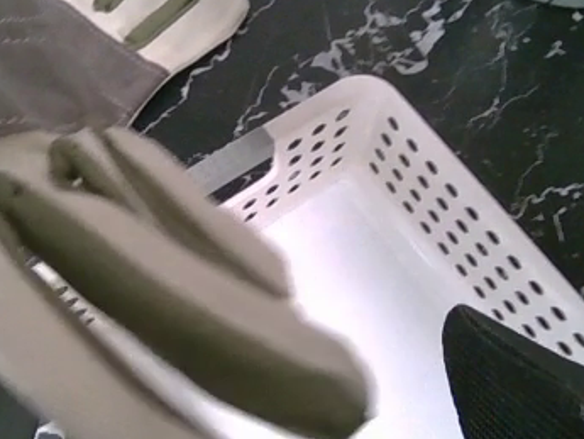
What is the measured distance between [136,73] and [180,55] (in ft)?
0.101

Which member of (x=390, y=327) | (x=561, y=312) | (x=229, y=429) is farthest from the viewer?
(x=390, y=327)

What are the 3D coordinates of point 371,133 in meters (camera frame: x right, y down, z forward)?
(0.042, -0.046, 0.358)

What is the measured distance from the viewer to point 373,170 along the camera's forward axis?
1.253 feet

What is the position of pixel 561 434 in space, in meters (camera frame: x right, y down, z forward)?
(0.038, 0.030, 0.095)

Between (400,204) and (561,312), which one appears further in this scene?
(400,204)

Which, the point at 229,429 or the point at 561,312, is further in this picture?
the point at 229,429

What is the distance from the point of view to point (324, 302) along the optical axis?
1.217ft

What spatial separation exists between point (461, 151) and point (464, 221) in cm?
9.7

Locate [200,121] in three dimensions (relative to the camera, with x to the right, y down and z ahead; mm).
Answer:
(-57, -61, 413)

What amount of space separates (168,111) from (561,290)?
0.819 ft

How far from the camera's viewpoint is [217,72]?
0.427m

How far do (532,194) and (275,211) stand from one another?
157mm

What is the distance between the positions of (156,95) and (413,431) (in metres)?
0.251

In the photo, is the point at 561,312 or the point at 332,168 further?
the point at 332,168

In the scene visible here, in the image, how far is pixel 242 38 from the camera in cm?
43.9

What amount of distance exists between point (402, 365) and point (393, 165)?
0.108m

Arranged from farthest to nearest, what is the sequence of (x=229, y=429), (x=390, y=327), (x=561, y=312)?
(x=390, y=327) > (x=229, y=429) > (x=561, y=312)

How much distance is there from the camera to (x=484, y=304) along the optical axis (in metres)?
0.357

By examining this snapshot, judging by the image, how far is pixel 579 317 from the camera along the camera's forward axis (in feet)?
0.959

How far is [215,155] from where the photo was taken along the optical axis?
30.9 centimetres

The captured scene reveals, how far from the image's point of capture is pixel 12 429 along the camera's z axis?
0.120 m

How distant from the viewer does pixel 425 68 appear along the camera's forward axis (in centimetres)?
43.7
